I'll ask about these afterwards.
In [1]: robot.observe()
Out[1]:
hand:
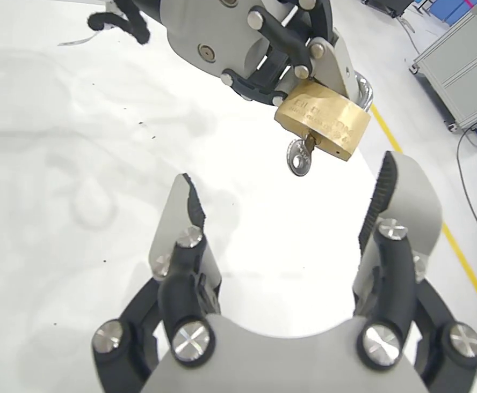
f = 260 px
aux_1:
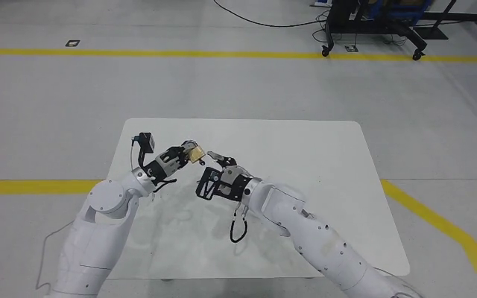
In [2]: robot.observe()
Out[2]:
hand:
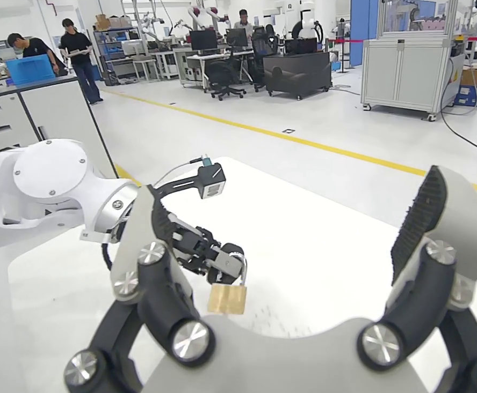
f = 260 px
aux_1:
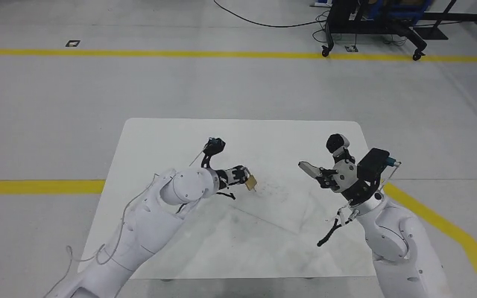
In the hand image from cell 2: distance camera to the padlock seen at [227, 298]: 0.337m
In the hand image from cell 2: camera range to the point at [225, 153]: 2.733m
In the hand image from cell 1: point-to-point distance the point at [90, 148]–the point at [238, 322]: 0.238m
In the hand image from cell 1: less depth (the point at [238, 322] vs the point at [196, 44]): the point at [196, 44]
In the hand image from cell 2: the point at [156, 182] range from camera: 2.423m
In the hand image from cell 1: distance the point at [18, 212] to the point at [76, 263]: 0.070m
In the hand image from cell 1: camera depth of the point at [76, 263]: 0.249m
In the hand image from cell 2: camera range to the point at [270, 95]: 4.550m
